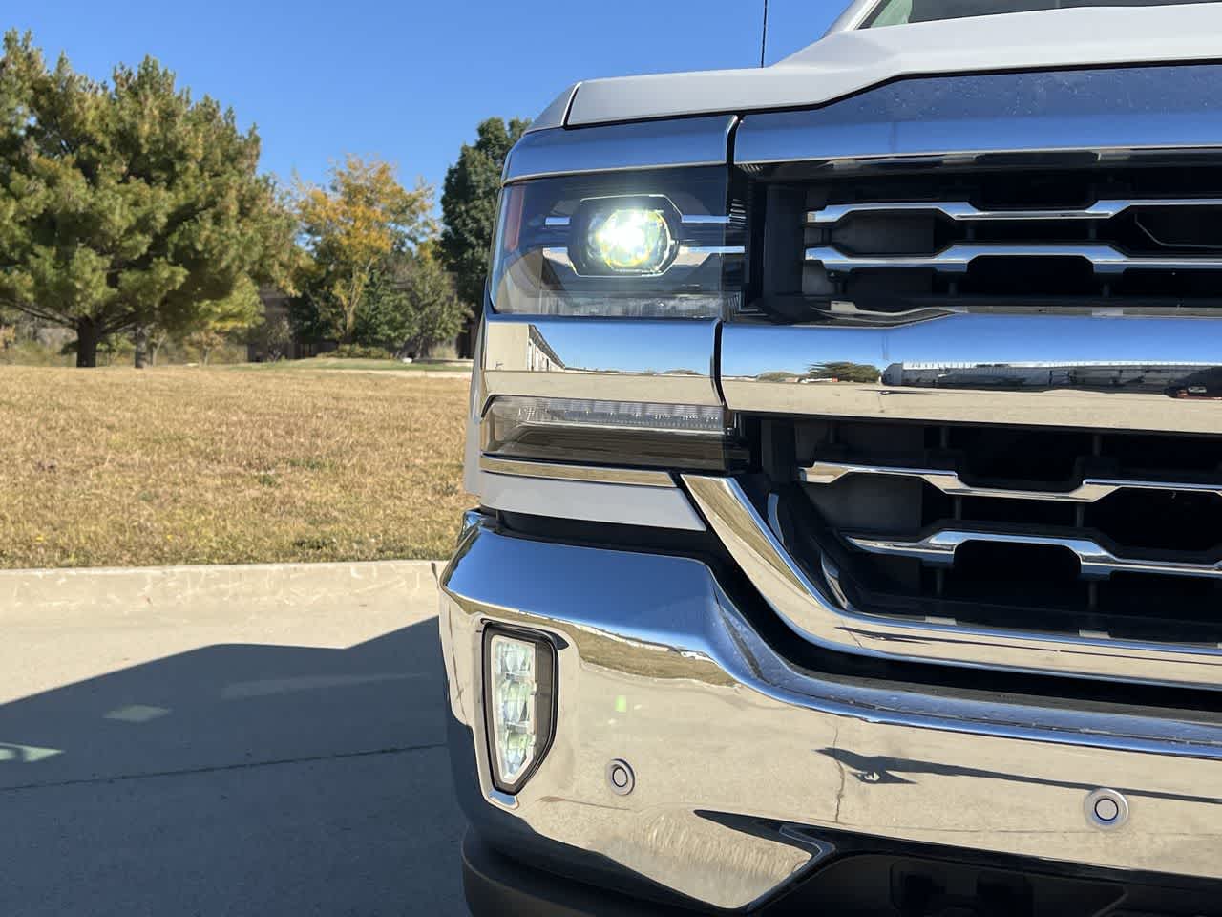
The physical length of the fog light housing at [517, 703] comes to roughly 0.7 feet.
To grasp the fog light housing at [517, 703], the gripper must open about 0.3 feet.
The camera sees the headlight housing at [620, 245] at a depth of 7.2 feet.
